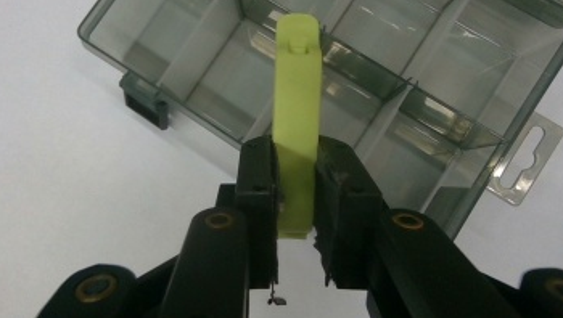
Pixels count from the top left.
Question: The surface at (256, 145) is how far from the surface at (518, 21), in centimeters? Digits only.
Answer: 17.0

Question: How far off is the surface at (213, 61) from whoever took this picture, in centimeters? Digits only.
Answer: 19.9

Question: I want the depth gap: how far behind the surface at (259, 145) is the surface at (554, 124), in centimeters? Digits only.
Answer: 7.4

